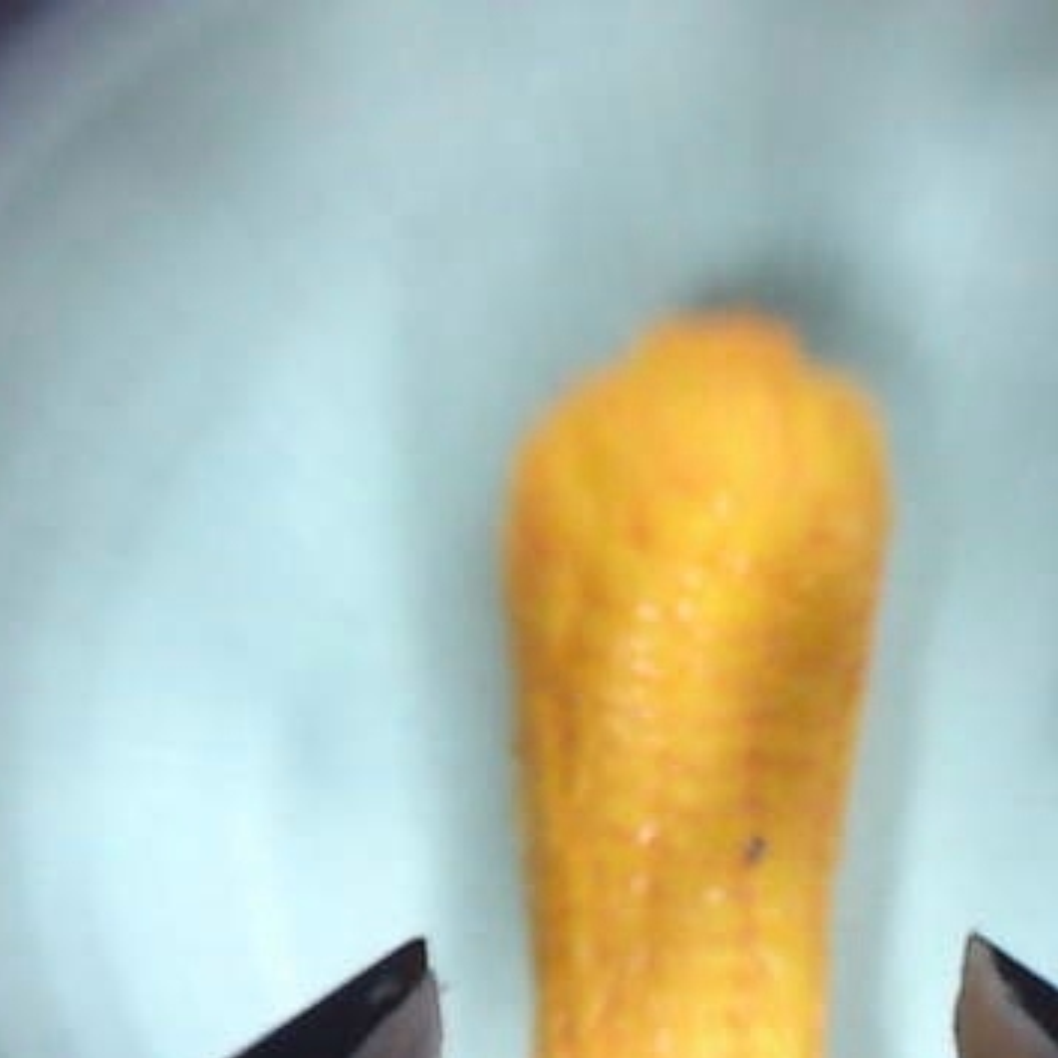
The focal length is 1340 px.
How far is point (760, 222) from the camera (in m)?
0.155
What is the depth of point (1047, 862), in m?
0.177
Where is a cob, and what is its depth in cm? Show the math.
Location: (694, 898)
Edge pixels: (527, 874), (835, 874)
Apparent size = 835 - 527 = 308 px
True size ≈ 3.3 cm
Depth = focal length * true size / apparent size = 1340 * 3.3 / 308 = 14.4 cm
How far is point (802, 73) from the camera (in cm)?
14.3
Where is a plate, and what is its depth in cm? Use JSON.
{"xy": [79, 661], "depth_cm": 16.1}
